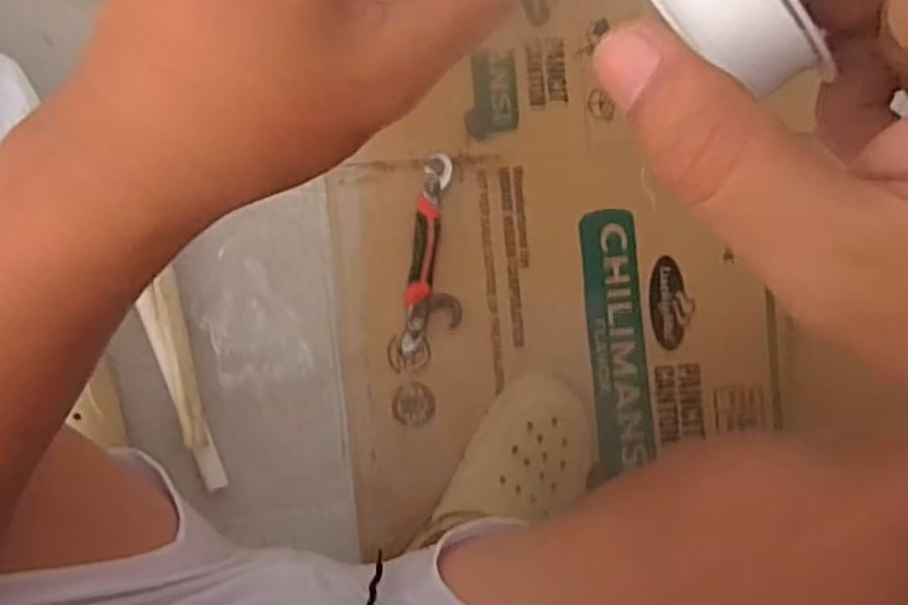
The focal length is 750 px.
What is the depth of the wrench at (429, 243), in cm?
72.5
